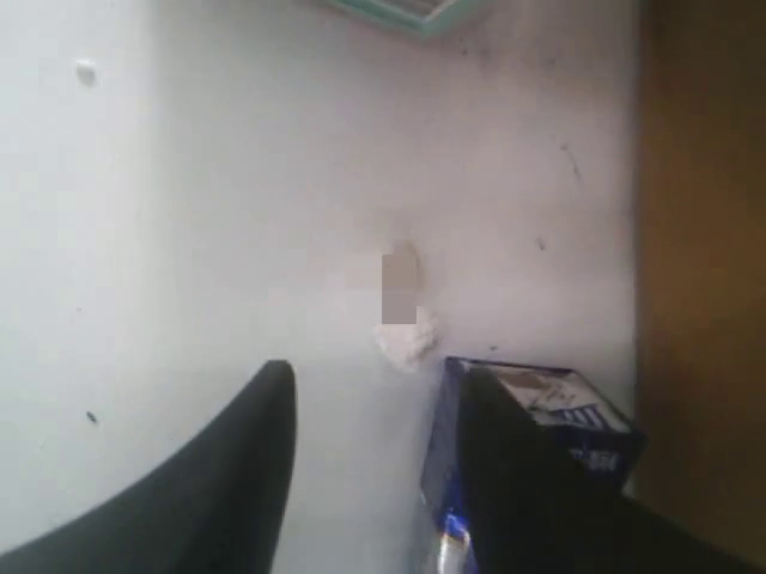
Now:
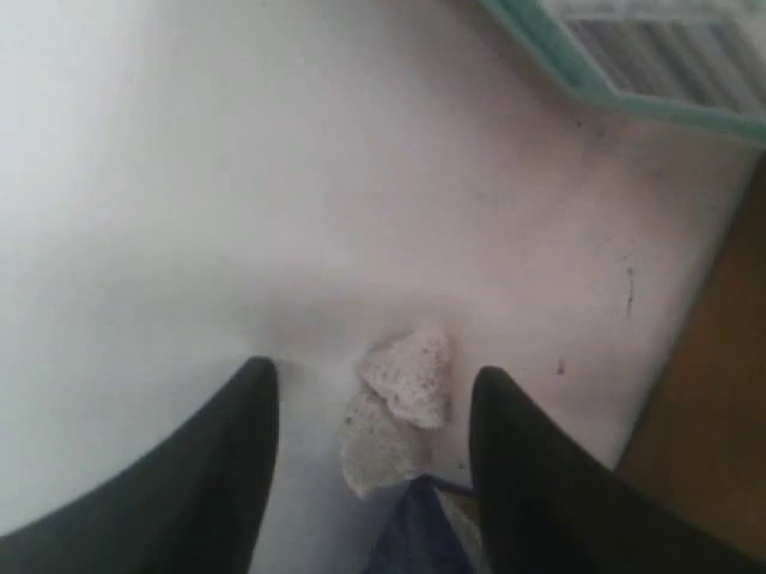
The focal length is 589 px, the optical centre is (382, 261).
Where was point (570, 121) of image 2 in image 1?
[457, 54]
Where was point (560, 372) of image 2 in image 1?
[542, 248]
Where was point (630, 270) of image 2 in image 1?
[565, 146]
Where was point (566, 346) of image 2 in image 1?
[537, 222]
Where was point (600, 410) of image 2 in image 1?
[595, 267]
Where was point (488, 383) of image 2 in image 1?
on the gripper
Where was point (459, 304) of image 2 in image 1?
[431, 217]
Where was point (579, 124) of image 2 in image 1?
[466, 53]
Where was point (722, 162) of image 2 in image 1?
[603, 33]
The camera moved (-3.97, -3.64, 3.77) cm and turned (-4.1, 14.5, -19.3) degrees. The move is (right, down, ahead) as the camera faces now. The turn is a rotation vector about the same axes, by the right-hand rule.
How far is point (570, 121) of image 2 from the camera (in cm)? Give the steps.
Same point in image 1: (457, 54)
Lens distortion: small
With the camera's turn undone = (457, 54) rotated by (4.1, -14.5, 19.3) degrees = (382, 22)
Parallax in x = 382 - 570 = -188 px
Pixels from centre = 382 - 382 = 0 px
Depth = (focal length * move right - pixels from centre * move ahead) / parallax = (589 * (-3.97) - 0 * 3.77) / (-188) = (-2338.33 - 0) / (-188) = -2338.33 / (-188) = 12.4 cm
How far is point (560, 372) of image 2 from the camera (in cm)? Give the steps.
Same point in image 1: (542, 248)
Lens distortion: small
With the camera's turn undone = (542, 248) rotated by (4.1, -14.5, 19.3) degrees = (394, 235)
Parallax in x = 394 - 560 = -166 px
Pixels from centre = 394 - 382 = 12 px
Depth = (focal length * move right - pixels from centre * move ahead) / parallax = (589 * (-3.97) - 12 * 3.77) / (-166) = (-2338.33 - 45.24) / (-166) = -2383.57 / (-166) = 14.4 cm
